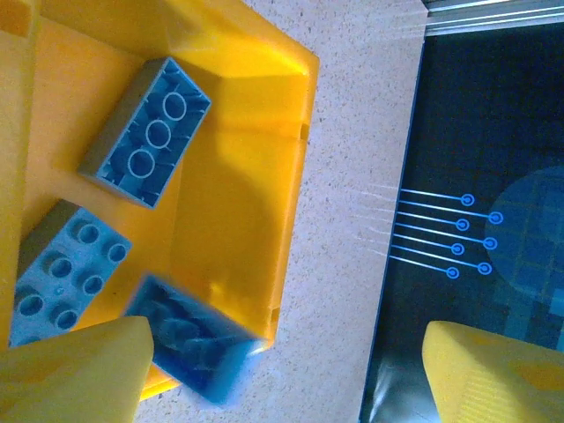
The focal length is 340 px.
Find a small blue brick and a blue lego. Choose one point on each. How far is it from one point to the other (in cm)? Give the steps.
Small blue brick: at (206, 335), depth ≈ 14.3 cm
Blue lego: at (136, 153), depth ≈ 15.5 cm
Offset in the image plane ≈ 8.5 cm
Depth offset = 15.5 - 14.3 = 1.2 cm
Total distance = √(offset in the image plane² + depth offset²) = √(8.5² + 1.2²) = 8.6 cm
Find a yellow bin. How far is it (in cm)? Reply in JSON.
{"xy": [218, 231], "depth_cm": 17.9}
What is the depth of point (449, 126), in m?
0.506
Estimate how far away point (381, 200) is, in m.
0.468
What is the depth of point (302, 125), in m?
0.156
